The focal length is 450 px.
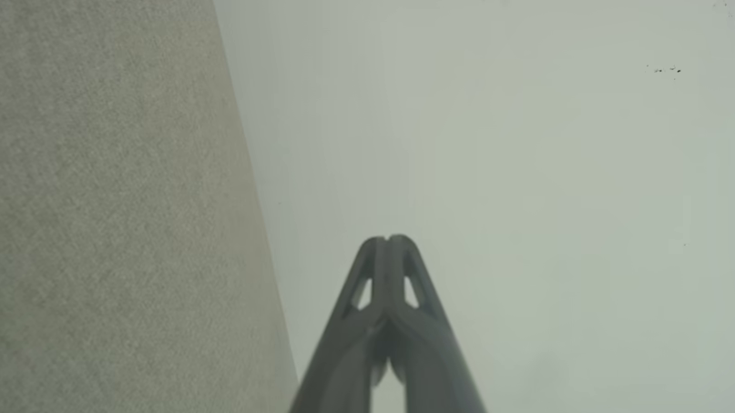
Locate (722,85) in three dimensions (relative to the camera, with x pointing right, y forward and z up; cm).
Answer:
(47.7, 55.6, 16.5)

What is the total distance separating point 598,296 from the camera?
78.3cm

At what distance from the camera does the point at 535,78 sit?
1.885 feet

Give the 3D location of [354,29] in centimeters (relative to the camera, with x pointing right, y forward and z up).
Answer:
(-1.6, 55.8, 22.0)

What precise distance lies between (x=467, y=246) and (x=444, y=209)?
0.085 meters

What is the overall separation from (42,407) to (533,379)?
948mm

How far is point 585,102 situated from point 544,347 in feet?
1.711

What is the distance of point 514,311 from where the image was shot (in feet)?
2.683

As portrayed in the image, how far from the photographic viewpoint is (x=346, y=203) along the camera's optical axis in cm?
70.5

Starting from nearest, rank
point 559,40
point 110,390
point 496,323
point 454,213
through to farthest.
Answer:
point 110,390
point 559,40
point 454,213
point 496,323

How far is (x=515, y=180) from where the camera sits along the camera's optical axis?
663 millimetres

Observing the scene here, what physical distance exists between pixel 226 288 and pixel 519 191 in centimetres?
48.4

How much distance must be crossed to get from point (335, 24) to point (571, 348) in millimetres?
755

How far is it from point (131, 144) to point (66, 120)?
0.042m

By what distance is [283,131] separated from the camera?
64.3 centimetres

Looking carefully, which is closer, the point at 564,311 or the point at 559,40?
the point at 559,40

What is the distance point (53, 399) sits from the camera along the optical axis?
181mm

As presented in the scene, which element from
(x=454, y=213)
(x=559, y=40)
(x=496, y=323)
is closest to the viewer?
(x=559, y=40)

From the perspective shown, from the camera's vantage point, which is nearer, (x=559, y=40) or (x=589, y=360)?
(x=559, y=40)

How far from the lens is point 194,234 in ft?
0.957

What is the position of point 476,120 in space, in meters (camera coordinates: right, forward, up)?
(0.151, 0.614, 0.120)

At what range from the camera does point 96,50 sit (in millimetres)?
207

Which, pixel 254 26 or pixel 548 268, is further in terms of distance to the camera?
pixel 548 268
